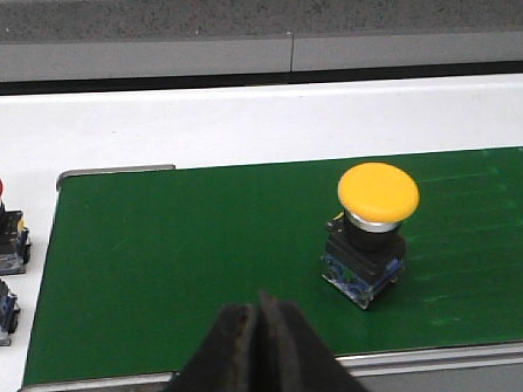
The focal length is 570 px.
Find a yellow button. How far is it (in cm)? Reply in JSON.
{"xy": [378, 192], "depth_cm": 27.7}
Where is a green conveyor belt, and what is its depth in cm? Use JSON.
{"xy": [516, 233], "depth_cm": 35.1}
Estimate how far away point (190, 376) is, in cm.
8.5
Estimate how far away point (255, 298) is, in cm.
31.9
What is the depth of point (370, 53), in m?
0.563
